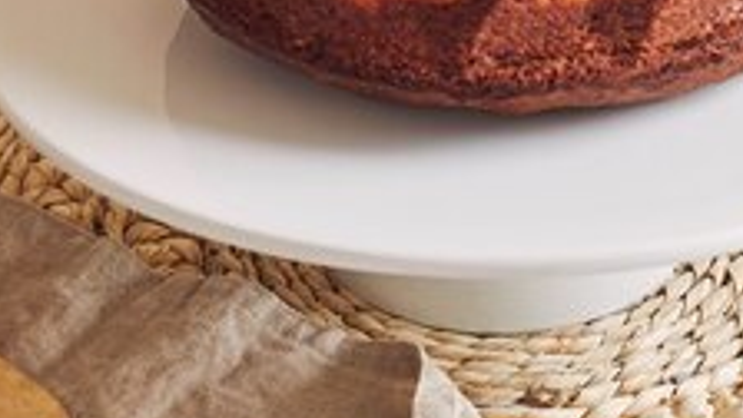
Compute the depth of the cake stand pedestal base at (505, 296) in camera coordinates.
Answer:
About 111.5 cm.
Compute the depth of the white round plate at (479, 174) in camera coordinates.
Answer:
About 106.1 cm.
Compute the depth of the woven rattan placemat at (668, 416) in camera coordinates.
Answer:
About 109.7 cm.
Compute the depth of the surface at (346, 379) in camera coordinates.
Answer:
About 107.7 cm.
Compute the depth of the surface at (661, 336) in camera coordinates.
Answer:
About 112.8 cm.
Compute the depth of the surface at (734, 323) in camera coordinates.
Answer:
About 113.8 cm.
